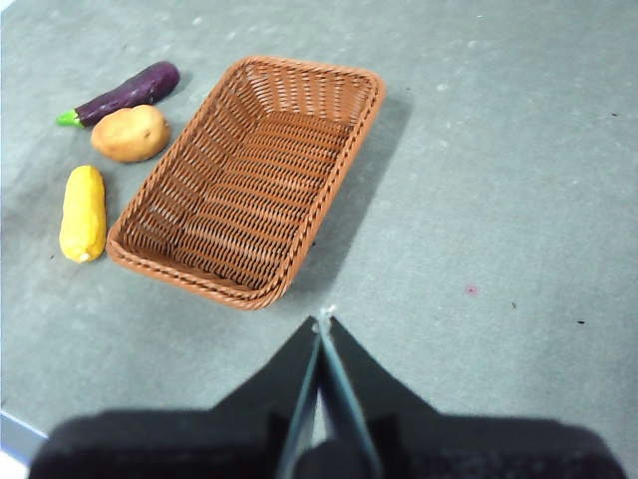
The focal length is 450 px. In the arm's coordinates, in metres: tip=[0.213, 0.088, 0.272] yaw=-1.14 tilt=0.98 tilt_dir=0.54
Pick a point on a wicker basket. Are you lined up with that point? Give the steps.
Wicker basket: at (222, 222)
Where the gripper would land, going straight down: (375, 462)
Error right in the image ≈ -0.151 m
Error up in the image ≈ 0.230 m
Image right, in the arm's axes = (cos(yaw), sin(yaw)) = (cos(-1.14), sin(-1.14)) = (0.418, -0.909)
Image up, in the arm's axes = (-sin(yaw), cos(yaw)) = (0.909, 0.418)
Move = error right × image right + error up × image up = -0.151 × (0.418, -0.909) + 0.230 × (0.909, 0.418) = (0.146, 0.233) m
Target = tip + move = (0.213, 0.088) + (0.146, 0.233) = (0.359, 0.321) m
Distance to move = √(0.146² + 0.233²) = 0.275 m
Lined up (within 0.02 m)? 0.275 ≥ 0.02, so no
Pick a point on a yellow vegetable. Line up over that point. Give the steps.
Yellow vegetable: at (83, 229)
Where the gripper would land, going straight down: (375, 462)
Error right in the image ≈ -0.295 m
Error up in the image ≈ 0.220 m
Image right, in the arm's axes = (cos(yaw), sin(yaw)) = (cos(-1.14), sin(-1.14)) = (0.418, -0.909)
Image up, in the arm's axes = (-sin(yaw), cos(yaw)) = (0.909, 0.418)
Move = error right × image right + error up × image up = -0.295 × (0.418, -0.909) + 0.220 × (0.909, 0.418) = (0.077, 0.360) m
Target = tip + move = (0.213, 0.088) + (0.077, 0.360) = (0.290, 0.448) m
Distance to move = √(0.077² + 0.360²) = 0.368 m
Already lined up (within 0.02 m)? 0.368 ≥ 0.02, so no
